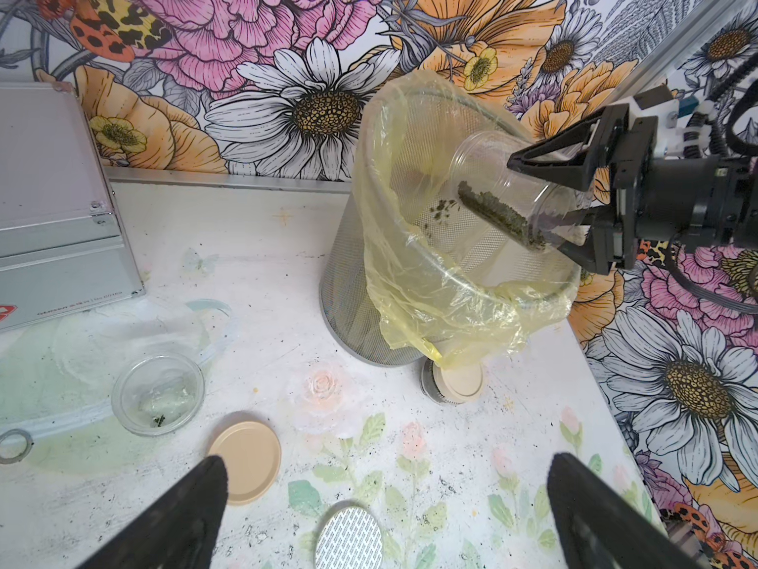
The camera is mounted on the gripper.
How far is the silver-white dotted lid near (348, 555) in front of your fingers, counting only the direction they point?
15 cm more.
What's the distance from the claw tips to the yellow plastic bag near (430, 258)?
Looks like 18 cm.
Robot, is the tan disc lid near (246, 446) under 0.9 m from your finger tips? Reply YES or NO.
YES
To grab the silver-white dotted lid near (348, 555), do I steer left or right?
I'm going with left.
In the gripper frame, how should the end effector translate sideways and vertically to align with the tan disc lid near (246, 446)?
To line the gripper up with the tan disc lid near (246, 446) in its own frame, it should move 17 cm left and 24 cm down.
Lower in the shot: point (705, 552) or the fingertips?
In the shot, point (705, 552) appears lower than the fingertips.
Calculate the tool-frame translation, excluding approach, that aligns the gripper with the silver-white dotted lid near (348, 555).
Move the gripper 5 cm left and 34 cm down.
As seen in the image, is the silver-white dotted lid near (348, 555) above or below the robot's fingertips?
The silver-white dotted lid near (348, 555) appears below the robot's fingertips in the image.
